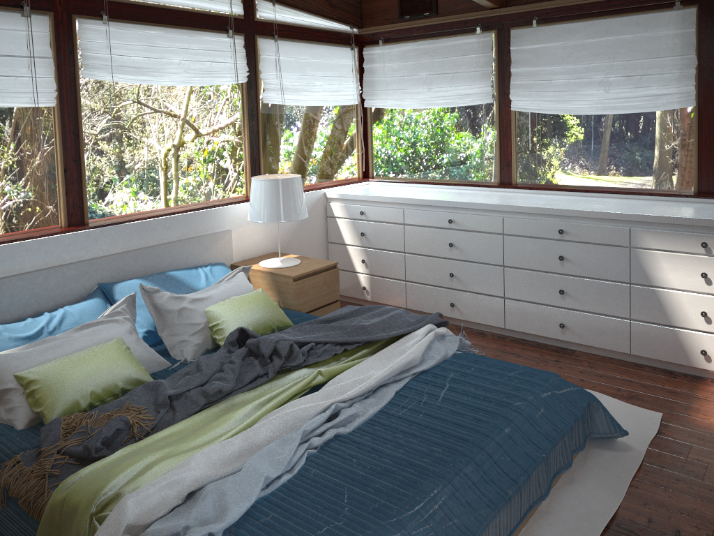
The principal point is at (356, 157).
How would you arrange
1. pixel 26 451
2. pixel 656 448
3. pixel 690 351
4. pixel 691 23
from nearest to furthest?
pixel 26 451 → pixel 656 448 → pixel 690 351 → pixel 691 23

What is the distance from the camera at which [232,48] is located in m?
4.29

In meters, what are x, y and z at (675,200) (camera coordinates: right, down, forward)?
(2.02, 0.27, 3.85)

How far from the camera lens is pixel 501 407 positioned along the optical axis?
2434 millimetres

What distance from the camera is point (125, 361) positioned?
2.67 m

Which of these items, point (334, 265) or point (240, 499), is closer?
point (240, 499)

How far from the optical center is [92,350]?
2668mm

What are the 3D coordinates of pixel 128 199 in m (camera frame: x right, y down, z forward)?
(-1.39, 0.26, 3.71)

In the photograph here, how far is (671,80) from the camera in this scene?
3834 mm

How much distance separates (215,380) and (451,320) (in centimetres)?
219

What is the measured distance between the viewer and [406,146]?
17.2 feet

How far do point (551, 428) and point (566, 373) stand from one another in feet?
3.62

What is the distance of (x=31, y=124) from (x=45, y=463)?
1823mm

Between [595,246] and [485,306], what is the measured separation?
0.87 meters

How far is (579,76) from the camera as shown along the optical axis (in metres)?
4.20

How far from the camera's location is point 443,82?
15.9 ft

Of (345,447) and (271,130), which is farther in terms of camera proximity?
(271,130)

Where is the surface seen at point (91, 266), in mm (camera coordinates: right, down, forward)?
(-1460, 598, 3348)

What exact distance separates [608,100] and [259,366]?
2.88 metres

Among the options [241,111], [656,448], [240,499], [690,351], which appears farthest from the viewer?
[241,111]

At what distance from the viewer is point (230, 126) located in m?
4.32

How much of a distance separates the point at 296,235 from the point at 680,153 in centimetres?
273

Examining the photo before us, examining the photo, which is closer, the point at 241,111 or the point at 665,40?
the point at 665,40
